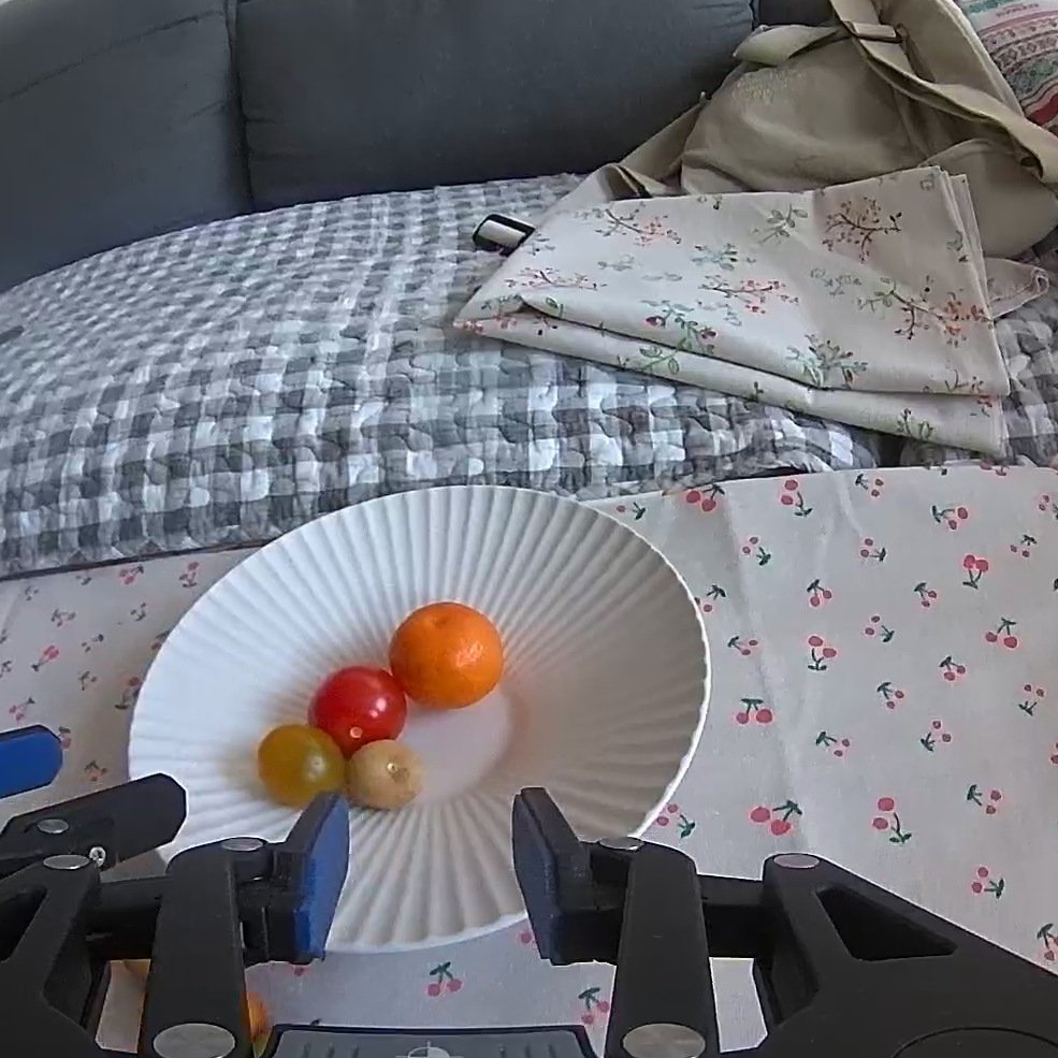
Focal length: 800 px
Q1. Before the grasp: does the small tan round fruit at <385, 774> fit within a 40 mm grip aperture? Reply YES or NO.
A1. YES

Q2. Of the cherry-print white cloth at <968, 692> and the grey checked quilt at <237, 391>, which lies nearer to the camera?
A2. Going with the cherry-print white cloth.

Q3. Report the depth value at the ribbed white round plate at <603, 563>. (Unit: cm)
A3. Maybe 31.6 cm.

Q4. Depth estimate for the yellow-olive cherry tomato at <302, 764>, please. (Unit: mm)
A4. 275 mm or so.

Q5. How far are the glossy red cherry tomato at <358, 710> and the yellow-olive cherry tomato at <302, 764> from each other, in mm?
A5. That's roughly 30 mm.

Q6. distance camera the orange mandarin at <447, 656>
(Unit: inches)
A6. Somewhere near 11.6 in.

